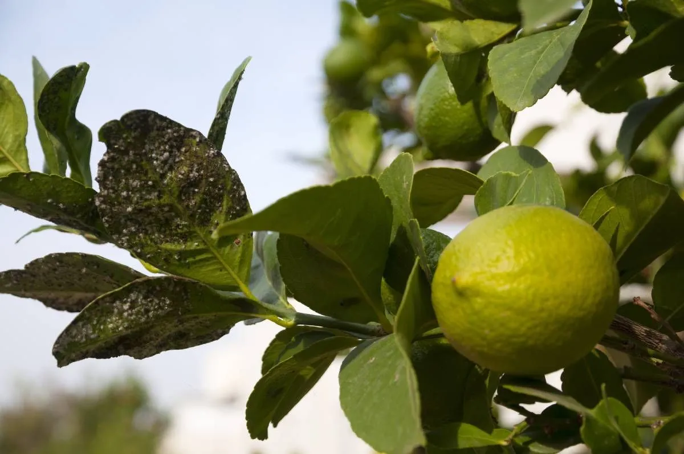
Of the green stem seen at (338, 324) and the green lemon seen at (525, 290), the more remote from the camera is the green stem.
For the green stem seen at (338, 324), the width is 0.4 centimeters.
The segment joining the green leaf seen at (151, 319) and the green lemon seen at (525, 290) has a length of 13.7 centimeters.
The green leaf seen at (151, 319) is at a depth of 34.9 centimeters.
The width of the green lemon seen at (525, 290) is 6.3 centimeters.
